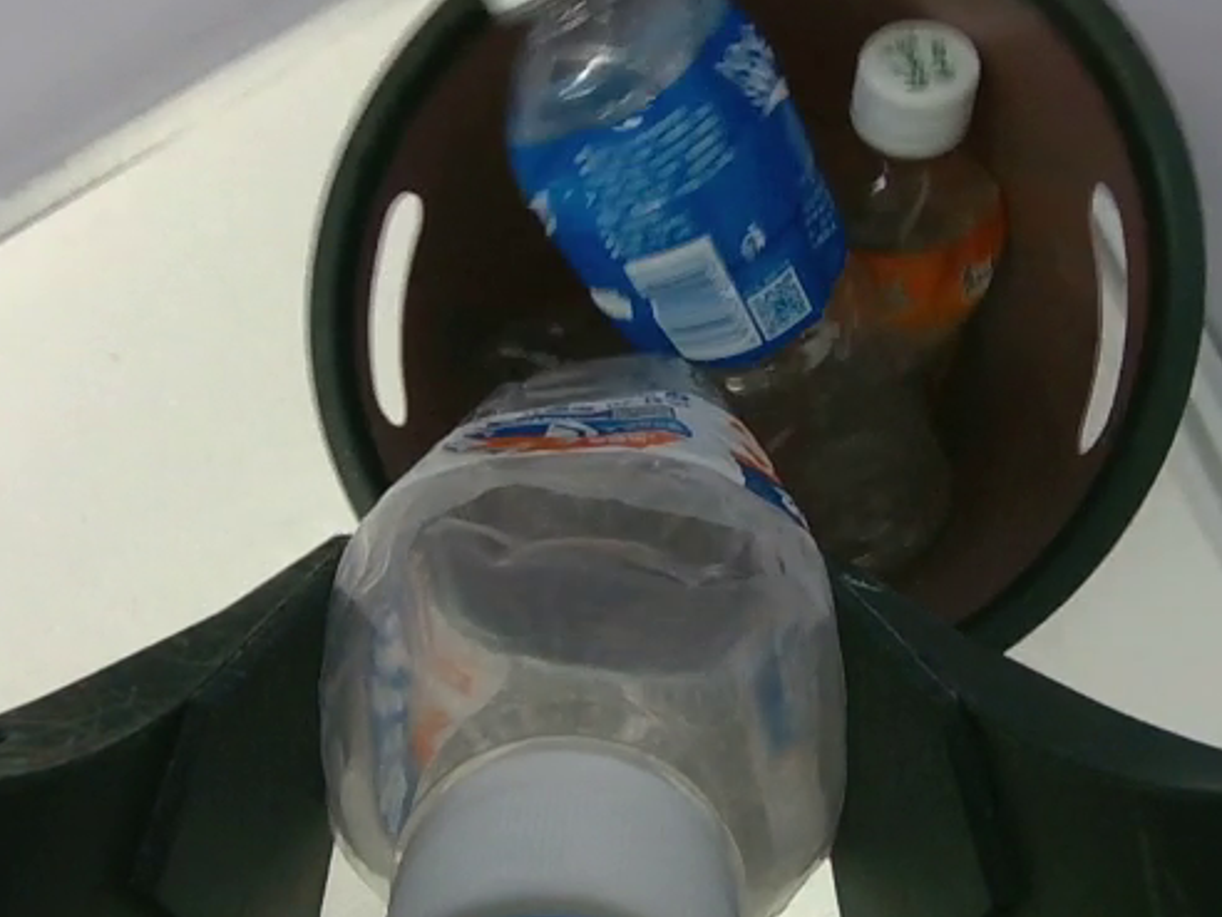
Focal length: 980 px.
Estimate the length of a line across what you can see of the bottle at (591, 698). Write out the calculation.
Physical size ≈ 6.3 cm
Edge pixels: (321, 701), (843, 697)
Size in pixels = √((843 - 321)² + (701 - 697)²) = 522 px
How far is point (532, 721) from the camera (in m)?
0.095
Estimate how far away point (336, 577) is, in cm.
12.8
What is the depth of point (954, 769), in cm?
8.3
